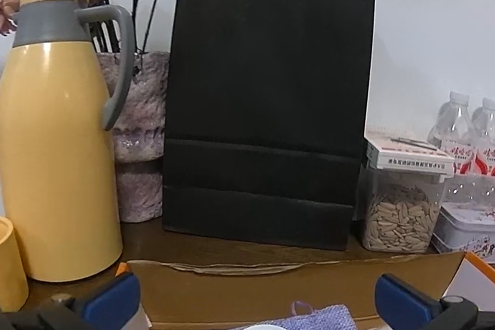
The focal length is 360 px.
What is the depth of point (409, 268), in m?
0.313
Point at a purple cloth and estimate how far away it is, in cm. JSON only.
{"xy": [331, 326], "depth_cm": 21.1}
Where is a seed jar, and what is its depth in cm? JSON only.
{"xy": [401, 210], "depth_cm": 43.9}
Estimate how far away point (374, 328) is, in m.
0.305
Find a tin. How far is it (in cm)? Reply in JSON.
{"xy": [472, 234], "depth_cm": 42.4}
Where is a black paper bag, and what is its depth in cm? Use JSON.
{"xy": [265, 117], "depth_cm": 43.4}
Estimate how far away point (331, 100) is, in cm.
41.3
